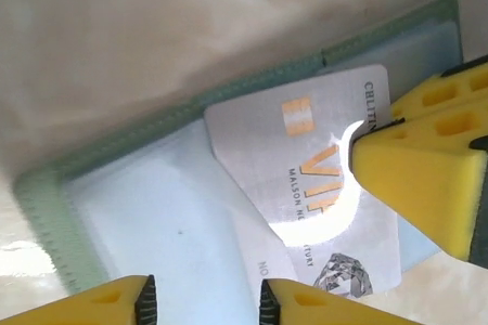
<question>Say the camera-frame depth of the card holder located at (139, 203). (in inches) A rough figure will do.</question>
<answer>5in</answer>
